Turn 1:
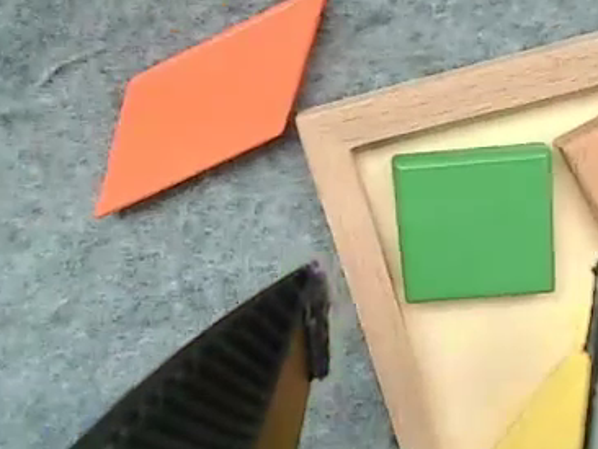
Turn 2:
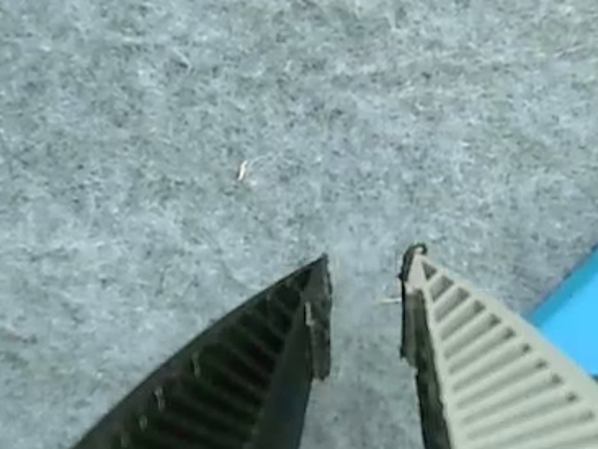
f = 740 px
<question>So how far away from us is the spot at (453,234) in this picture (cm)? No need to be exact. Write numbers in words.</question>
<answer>Fourteen centimetres.</answer>
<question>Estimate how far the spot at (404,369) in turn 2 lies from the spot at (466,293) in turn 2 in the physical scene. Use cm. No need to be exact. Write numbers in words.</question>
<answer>Four centimetres.</answer>
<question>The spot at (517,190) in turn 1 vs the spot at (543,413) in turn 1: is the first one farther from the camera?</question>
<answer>No.</answer>
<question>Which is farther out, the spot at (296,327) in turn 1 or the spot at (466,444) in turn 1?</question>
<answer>The spot at (466,444) in turn 1.</answer>
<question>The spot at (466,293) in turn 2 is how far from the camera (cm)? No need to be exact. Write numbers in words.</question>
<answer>Eleven centimetres.</answer>
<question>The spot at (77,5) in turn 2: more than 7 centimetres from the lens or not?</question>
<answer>Yes.</answer>
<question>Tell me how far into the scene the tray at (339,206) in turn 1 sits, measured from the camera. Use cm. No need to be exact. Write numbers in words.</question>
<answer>Seventeen centimetres.</answer>
